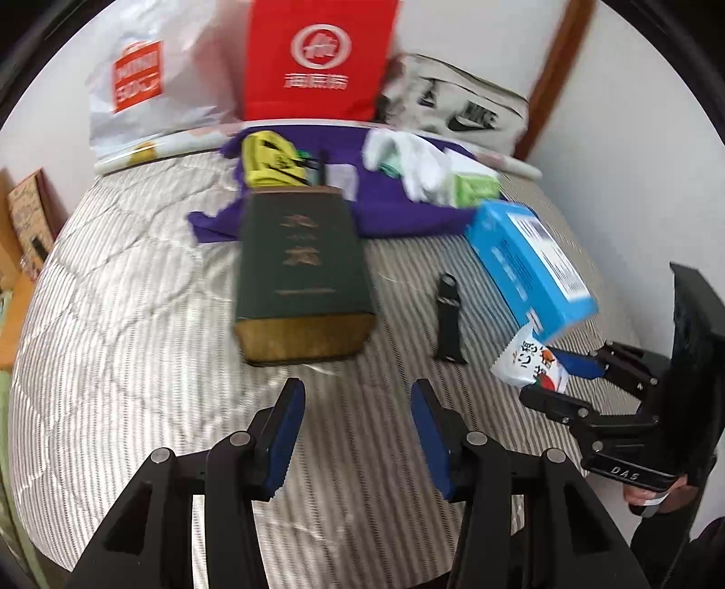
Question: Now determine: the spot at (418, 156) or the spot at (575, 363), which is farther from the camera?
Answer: The spot at (418, 156).

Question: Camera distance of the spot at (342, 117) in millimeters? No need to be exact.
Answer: 399 mm.

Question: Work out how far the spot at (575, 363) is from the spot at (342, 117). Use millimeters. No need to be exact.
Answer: 491 mm.

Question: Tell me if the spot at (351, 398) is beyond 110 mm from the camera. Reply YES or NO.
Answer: YES.

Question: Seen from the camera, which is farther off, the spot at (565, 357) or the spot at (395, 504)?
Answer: The spot at (565, 357).

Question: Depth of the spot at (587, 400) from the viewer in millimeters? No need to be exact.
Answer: 223 mm.

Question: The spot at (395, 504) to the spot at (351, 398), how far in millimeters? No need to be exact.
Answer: 79 mm.

